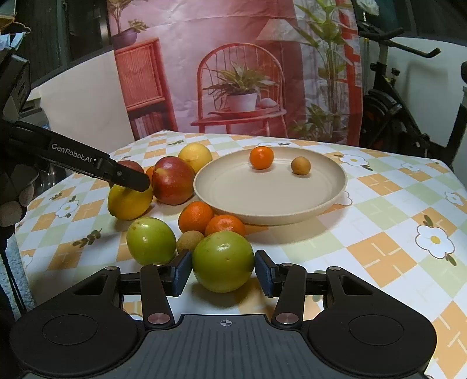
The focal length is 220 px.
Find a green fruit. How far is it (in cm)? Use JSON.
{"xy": [222, 263], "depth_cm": 12.6}
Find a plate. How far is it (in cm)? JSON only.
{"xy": [273, 195], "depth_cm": 26.8}
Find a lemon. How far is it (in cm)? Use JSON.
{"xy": [195, 153], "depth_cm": 31.6}
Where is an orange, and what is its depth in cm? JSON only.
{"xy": [195, 217], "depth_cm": 20.8}
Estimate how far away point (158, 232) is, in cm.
18.0
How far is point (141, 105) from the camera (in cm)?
85.2
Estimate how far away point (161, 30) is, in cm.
68.7
